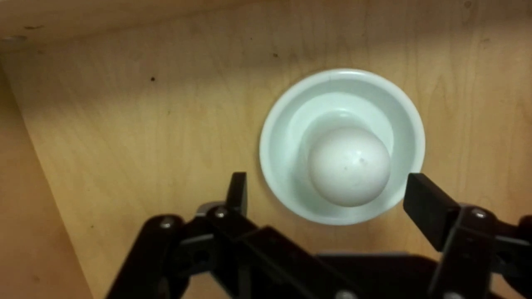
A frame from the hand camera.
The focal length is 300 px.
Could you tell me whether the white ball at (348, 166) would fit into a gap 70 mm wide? yes
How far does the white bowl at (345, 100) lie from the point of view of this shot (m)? 0.193 m
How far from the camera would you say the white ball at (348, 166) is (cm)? 14.9 cm
